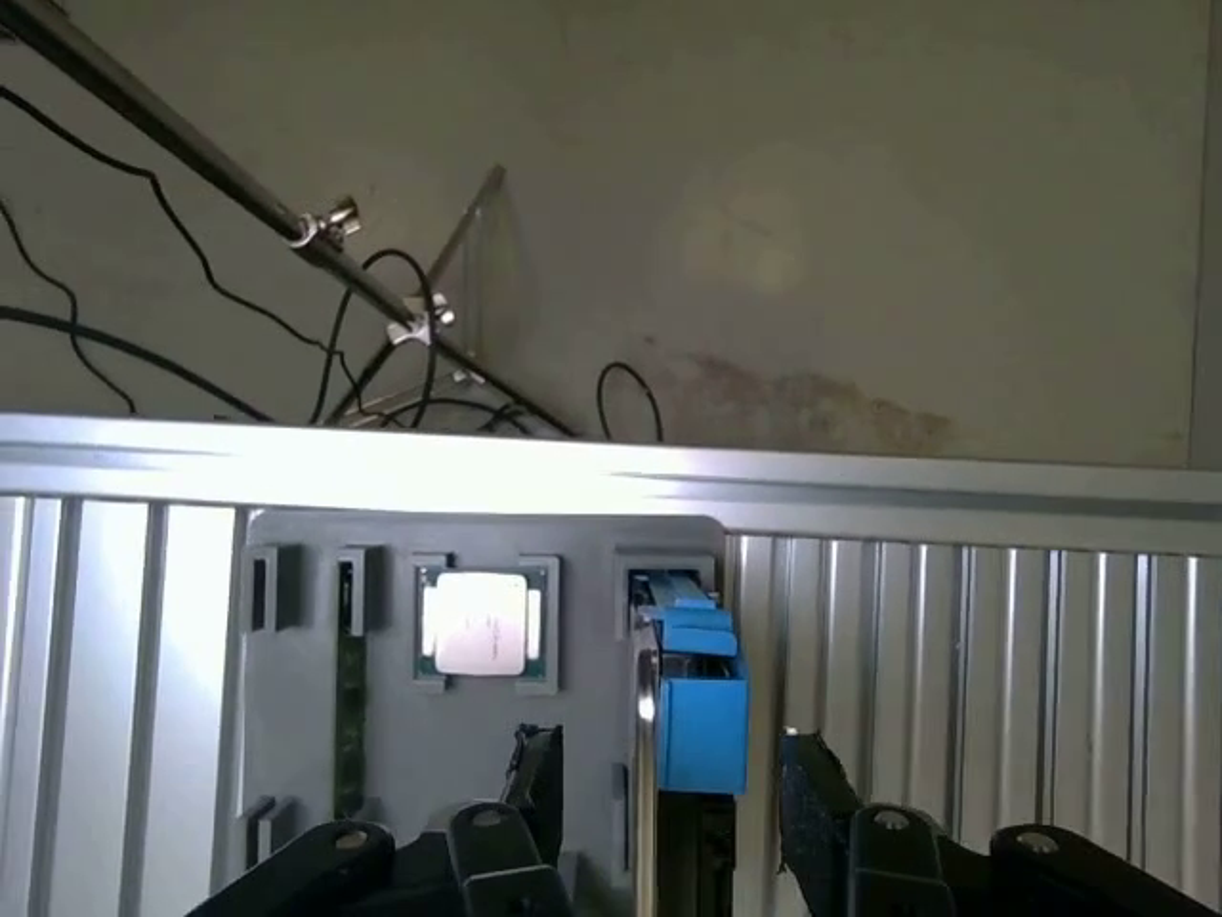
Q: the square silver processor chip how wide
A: 48 mm.
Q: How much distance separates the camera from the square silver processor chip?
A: 309 mm.
